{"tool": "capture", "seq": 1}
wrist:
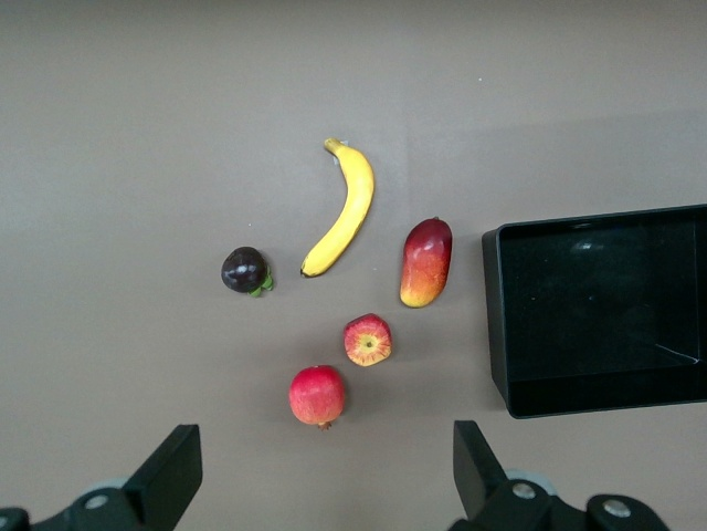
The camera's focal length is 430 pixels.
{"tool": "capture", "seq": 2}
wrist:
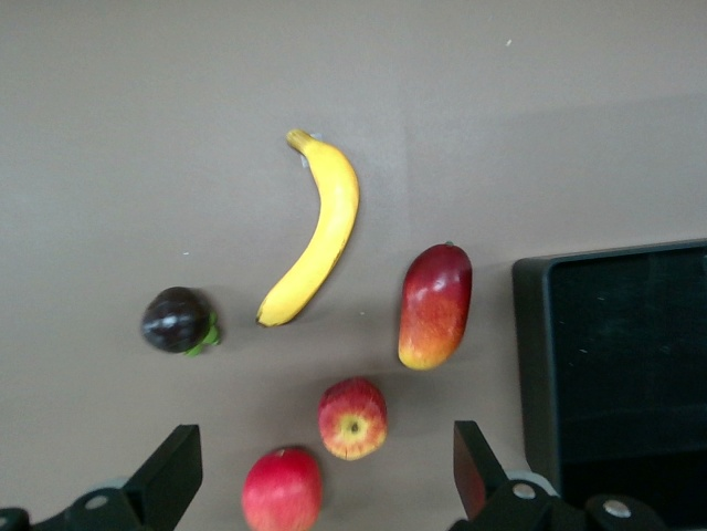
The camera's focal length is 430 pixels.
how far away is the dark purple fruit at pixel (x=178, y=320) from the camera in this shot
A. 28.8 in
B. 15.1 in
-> B
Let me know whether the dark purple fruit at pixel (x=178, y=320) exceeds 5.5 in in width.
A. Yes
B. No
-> B
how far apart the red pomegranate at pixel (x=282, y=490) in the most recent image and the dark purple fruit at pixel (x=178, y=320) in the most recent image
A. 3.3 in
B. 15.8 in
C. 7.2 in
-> C
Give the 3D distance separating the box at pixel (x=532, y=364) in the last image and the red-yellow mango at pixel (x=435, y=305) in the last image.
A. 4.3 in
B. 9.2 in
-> A
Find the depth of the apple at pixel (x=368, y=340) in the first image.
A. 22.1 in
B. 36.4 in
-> A
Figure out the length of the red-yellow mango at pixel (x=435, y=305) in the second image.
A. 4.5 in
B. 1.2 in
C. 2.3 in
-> A
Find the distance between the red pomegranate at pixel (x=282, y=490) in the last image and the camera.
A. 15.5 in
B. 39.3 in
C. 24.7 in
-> A
